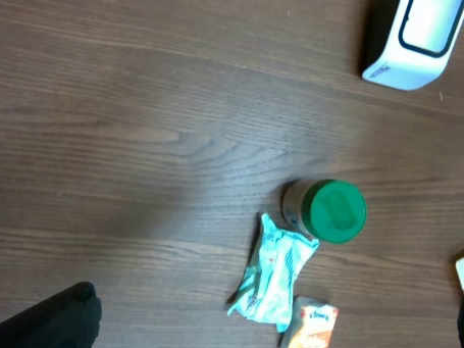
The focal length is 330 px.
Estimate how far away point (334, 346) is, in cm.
44.0
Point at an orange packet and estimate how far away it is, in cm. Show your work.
Pixel: (306, 338)
Endpoints: (289, 326), (329, 339)
Span in the image = √((329 - 289)² + (339 - 326)²) = 42 px
True span ≈ 5.3 cm
Distance = focal length × true span / span in the image = 330 × 5.3 / 42 = 41.6 cm
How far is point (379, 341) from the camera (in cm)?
45.9
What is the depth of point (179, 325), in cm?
38.2
